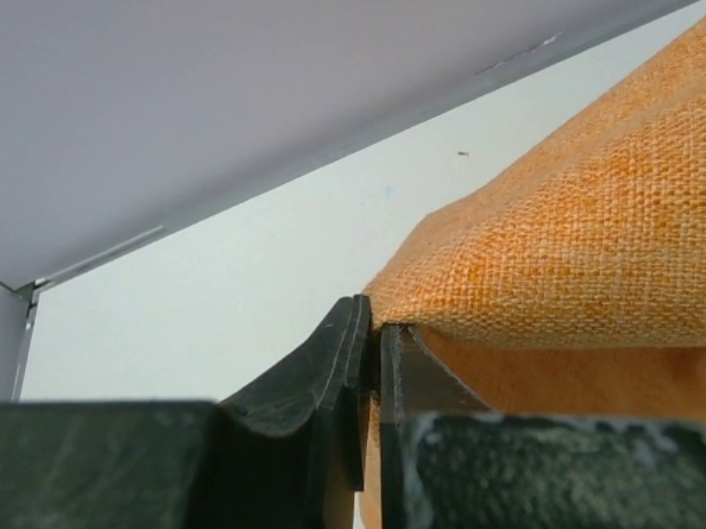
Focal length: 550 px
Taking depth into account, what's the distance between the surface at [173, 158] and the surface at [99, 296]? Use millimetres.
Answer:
179 mm or so.
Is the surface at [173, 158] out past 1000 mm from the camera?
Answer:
No
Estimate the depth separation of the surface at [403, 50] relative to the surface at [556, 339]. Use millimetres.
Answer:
Around 445 mm, I think.
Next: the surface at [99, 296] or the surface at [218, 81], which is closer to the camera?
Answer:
The surface at [218, 81] is closer.
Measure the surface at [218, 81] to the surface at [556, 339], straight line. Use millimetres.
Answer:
Roughly 505 mm in a straight line.
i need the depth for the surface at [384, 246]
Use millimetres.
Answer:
Roughly 525 mm from the viewpoint.
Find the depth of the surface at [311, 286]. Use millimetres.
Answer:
The depth is 533 mm.
